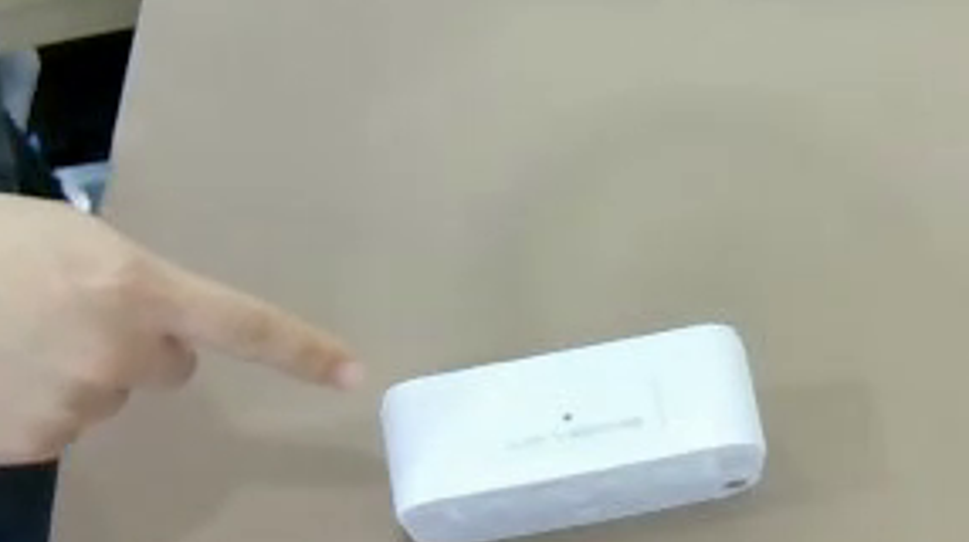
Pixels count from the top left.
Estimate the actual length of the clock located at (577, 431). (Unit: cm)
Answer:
13.0cm.
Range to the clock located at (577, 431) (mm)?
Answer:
426mm.
